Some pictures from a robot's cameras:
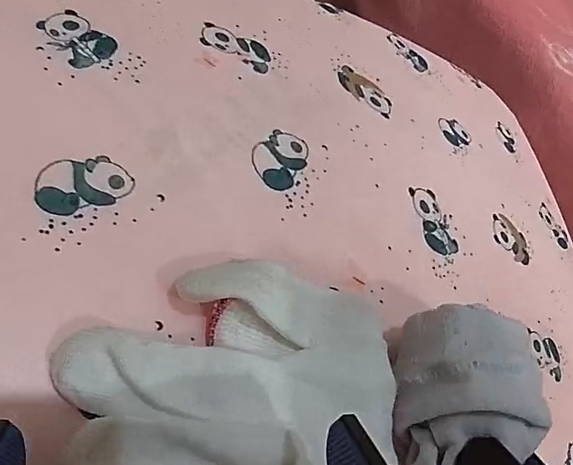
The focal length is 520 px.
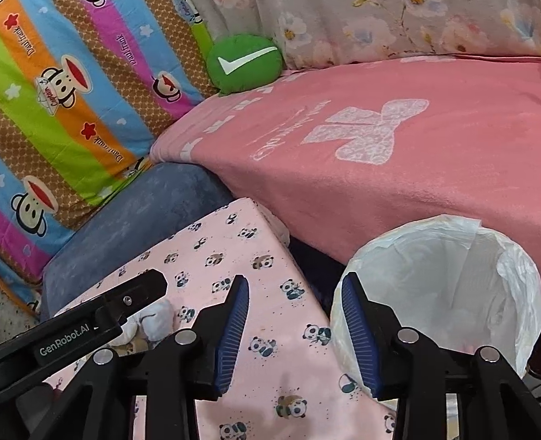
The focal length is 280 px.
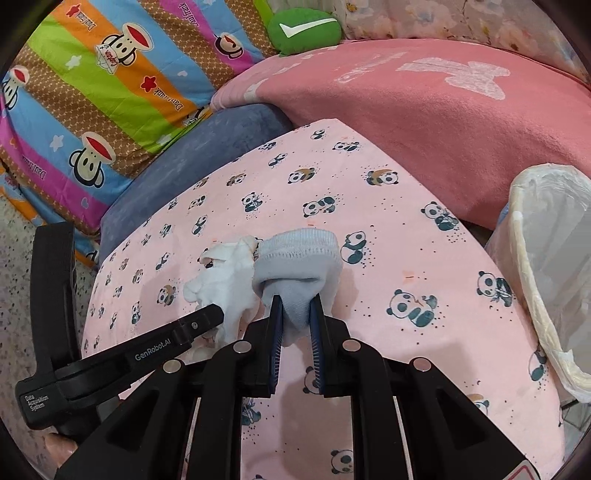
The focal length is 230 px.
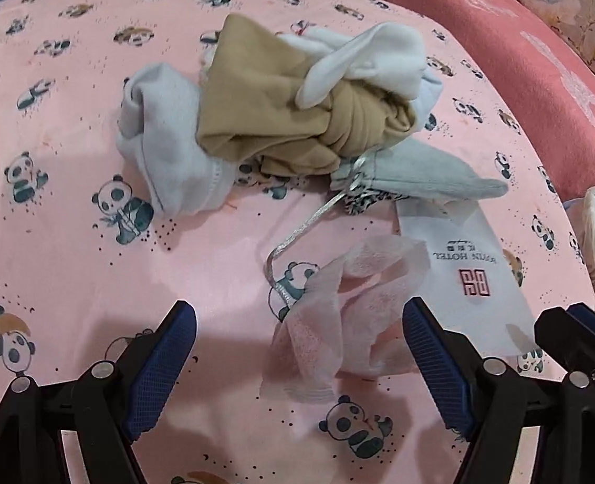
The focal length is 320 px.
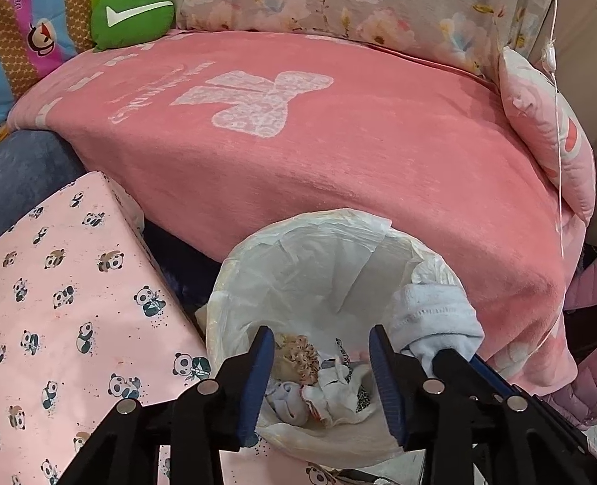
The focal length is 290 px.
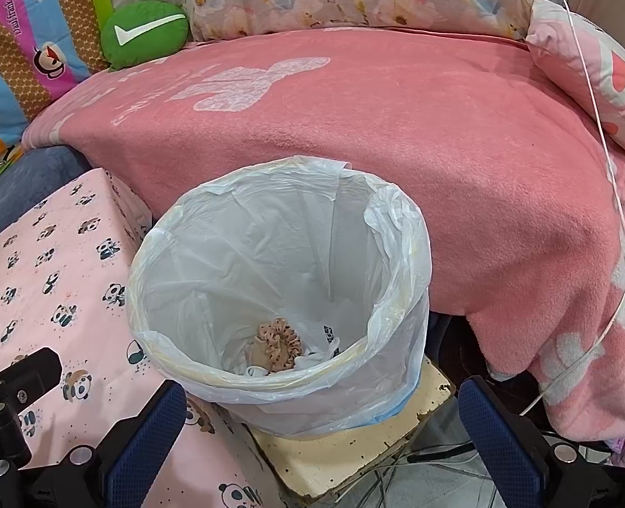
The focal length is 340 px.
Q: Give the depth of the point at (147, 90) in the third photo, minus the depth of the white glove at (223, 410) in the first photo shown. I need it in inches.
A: 17.1
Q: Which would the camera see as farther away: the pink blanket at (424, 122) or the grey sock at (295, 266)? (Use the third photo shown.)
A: pink blanket
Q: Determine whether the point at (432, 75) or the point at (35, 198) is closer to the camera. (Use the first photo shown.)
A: point at (35, 198)
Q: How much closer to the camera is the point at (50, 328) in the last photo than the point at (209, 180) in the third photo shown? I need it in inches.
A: 5.0
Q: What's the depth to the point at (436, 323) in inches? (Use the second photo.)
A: 16.5
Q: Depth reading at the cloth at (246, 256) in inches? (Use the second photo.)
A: 18.1
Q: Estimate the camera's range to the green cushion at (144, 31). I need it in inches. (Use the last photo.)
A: 36.9
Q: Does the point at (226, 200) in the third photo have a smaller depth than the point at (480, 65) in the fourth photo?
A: Yes
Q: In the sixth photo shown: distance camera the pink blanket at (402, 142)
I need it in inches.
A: 12.6
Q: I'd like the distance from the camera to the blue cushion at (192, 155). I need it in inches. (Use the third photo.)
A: 22.4
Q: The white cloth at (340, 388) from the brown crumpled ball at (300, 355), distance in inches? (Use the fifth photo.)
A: 3.0
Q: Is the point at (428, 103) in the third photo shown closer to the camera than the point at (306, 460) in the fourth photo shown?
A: No
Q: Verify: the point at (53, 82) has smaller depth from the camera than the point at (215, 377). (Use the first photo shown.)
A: No
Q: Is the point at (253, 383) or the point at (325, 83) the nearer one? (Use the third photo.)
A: point at (253, 383)
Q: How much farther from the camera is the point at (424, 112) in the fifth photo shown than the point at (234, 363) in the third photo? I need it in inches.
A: 15.1
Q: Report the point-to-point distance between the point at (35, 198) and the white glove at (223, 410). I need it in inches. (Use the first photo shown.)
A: 3.3
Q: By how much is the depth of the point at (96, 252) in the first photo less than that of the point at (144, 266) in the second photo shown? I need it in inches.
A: 16.3
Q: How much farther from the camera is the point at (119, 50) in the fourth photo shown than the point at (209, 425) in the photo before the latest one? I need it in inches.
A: 4.5
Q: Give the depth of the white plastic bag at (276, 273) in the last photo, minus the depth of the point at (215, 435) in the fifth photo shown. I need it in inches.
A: 14.8
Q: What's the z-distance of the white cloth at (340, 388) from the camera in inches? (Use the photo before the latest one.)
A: 14.8
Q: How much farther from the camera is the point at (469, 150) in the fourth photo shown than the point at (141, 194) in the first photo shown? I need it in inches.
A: 2.9
